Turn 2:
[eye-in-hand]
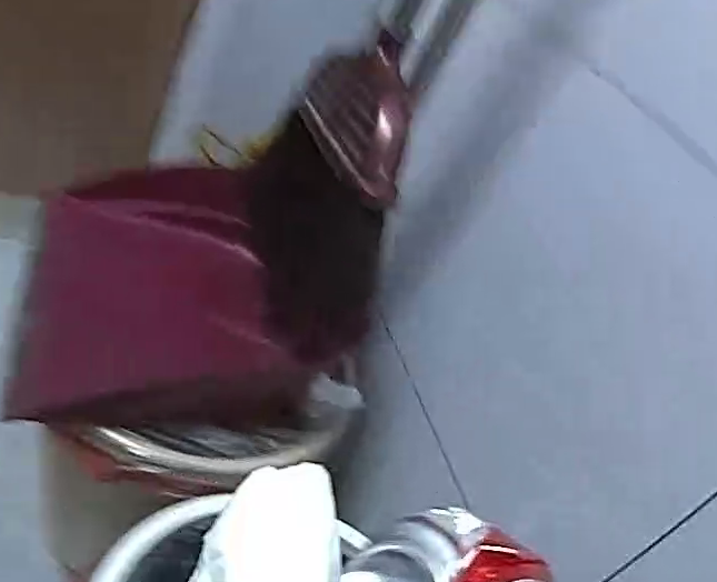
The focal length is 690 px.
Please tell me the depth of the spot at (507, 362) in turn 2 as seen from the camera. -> I'd say 0.482m.
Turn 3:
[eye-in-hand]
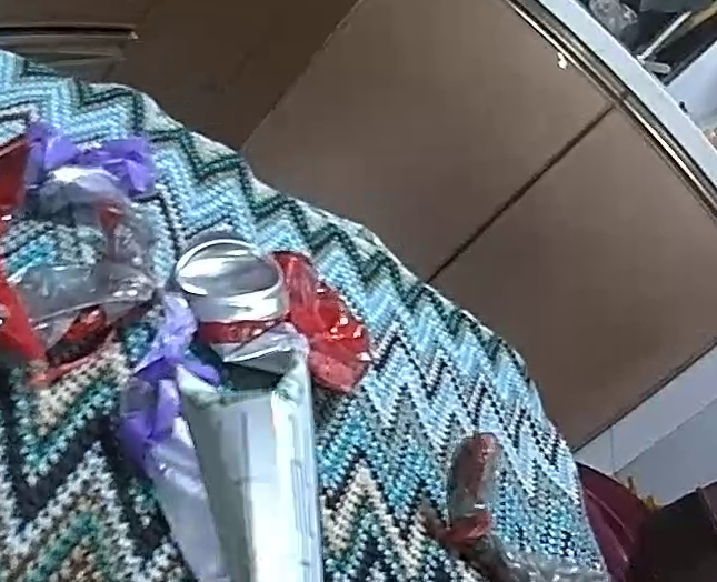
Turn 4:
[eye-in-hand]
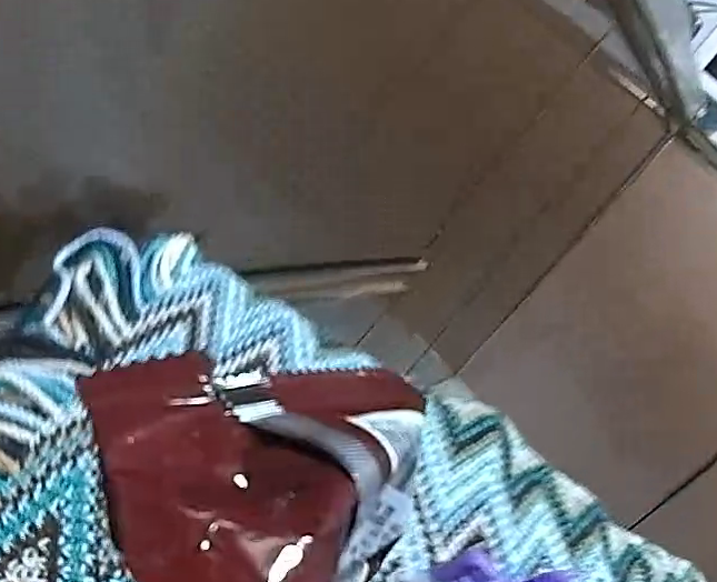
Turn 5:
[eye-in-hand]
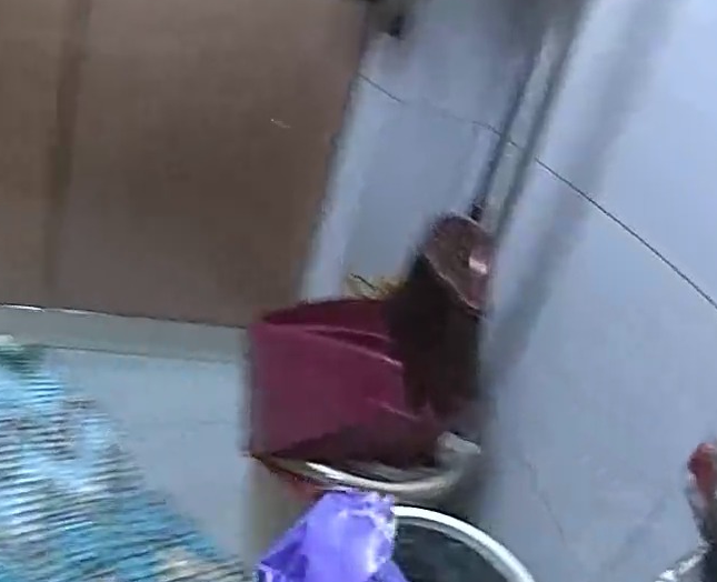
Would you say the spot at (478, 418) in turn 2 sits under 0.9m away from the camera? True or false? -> True
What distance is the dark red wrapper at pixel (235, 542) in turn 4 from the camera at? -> About 0.088m from the camera.
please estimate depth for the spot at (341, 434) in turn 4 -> Roughly 0.107m.
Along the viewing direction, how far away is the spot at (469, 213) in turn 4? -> It's 0.685m away.
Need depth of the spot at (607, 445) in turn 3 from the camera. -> Its depth is about 1.233m.
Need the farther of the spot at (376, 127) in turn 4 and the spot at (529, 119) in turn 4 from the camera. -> The spot at (529, 119) in turn 4 is further away.
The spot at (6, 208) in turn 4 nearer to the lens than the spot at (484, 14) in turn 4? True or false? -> True
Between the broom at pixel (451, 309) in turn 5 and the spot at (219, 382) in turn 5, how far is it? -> Somewhere around 0.656m.
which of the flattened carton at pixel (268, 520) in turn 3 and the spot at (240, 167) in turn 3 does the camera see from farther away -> That would be the spot at (240, 167) in turn 3.
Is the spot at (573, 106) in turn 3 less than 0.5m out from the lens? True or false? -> False
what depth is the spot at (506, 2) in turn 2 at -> It's 0.529m away.
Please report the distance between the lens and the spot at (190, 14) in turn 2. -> The camera is 0.821m from the spot at (190, 14) in turn 2.
